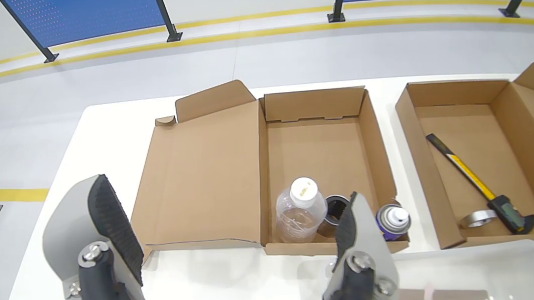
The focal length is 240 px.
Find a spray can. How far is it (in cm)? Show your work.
Location: (393, 218)
Edge pixels: (387, 204), (400, 235)
Size in the image = sqrt((400 - 387)^2 + (235 - 204)^2) = 34 px
Physical size: about 4.5 cm
Depth = focal length * physical size / size in the image = 240 * 4.5 / 34 = 31.8 cm
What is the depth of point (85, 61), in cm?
232.2
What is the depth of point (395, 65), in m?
1.662
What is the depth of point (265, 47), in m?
1.980
